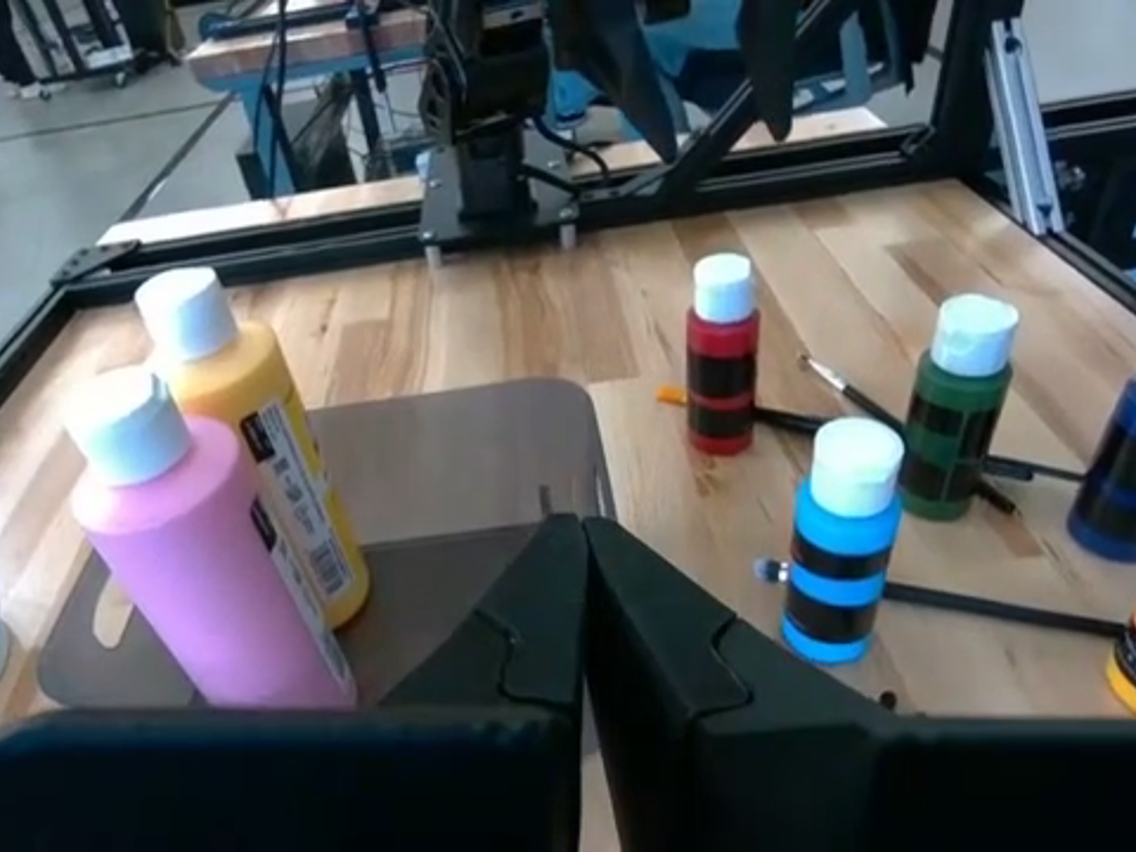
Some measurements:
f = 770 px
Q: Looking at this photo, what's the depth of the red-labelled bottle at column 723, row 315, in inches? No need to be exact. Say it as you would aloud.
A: fourteen inches
